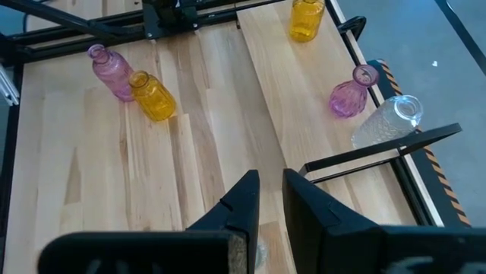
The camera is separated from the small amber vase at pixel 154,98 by 45.3 centimetres.
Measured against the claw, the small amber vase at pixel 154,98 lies left.
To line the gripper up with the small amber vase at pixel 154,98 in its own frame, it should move 18.4 centimetres to the left and 3.7 centimetres down.
